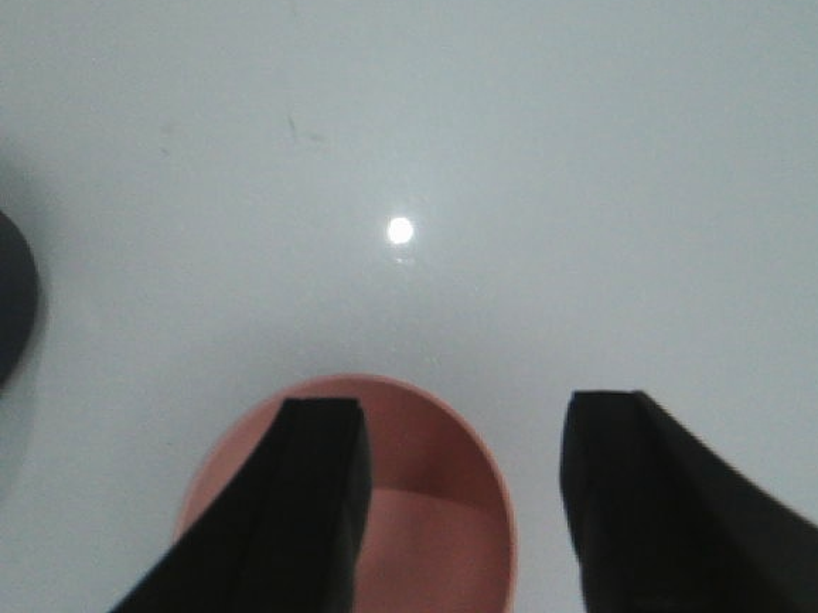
How far left or right should I steer the arm to line up with the pink bowl at x=426, y=501? (Use 'none' if it's out of view.)
1.4 centimeters left.
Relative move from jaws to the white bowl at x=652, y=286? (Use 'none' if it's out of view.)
none
